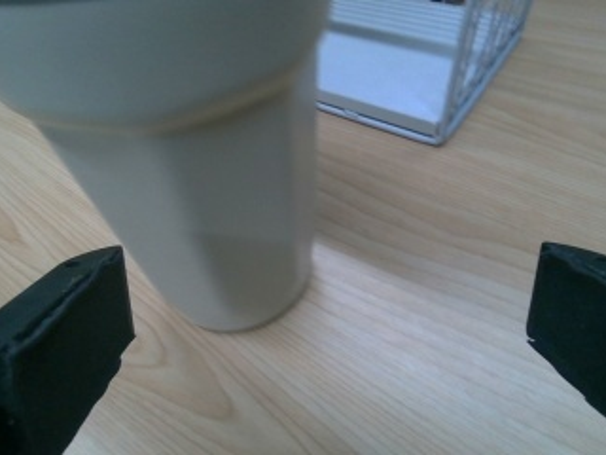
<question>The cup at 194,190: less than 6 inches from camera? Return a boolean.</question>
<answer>True</answer>
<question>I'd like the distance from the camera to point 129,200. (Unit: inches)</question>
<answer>4.4 inches.</answer>
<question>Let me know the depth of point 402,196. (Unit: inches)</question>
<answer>8.6 inches.</answer>
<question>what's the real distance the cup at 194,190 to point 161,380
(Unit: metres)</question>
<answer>0.093 metres.</answer>
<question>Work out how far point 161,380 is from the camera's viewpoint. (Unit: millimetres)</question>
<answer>162 millimetres.</answer>
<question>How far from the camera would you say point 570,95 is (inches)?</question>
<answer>10.3 inches.</answer>
